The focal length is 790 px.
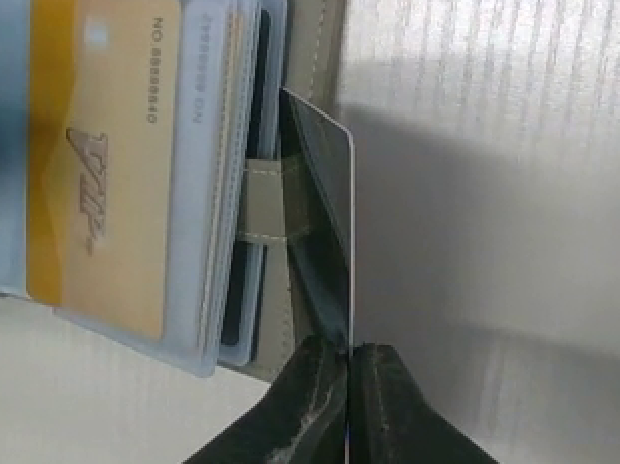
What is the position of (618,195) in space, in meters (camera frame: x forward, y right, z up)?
(0.162, 0.065, 0.008)

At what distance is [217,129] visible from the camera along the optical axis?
0.196 m

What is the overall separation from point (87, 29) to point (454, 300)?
11.7 centimetres

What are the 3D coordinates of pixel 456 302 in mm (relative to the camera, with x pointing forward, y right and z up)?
(182, 34, -16)

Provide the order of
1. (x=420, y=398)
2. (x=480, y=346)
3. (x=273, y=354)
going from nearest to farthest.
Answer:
(x=420, y=398)
(x=480, y=346)
(x=273, y=354)

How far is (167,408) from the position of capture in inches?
9.03

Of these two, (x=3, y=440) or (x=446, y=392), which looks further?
(x=3, y=440)

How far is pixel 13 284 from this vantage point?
0.239 meters

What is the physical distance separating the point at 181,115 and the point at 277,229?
3.7cm

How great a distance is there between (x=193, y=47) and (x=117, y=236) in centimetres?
5.4

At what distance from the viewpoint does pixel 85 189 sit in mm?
216

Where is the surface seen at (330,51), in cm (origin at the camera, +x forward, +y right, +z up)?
(19.0, 0.5, 4.3)

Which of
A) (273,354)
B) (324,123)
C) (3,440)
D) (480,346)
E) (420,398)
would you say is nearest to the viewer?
(420,398)

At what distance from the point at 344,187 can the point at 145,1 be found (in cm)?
8.7

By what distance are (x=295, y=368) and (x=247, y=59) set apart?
9.1cm

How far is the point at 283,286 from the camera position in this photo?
0.202m

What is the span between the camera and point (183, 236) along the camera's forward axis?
20.2 cm

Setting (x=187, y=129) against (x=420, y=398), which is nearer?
(x=420, y=398)

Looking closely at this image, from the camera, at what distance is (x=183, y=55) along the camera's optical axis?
196 millimetres

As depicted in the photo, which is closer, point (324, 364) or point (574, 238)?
point (324, 364)

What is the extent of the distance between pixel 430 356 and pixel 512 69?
6.9 cm

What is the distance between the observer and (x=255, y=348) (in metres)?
0.210

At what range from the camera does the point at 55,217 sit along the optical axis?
22.3 cm
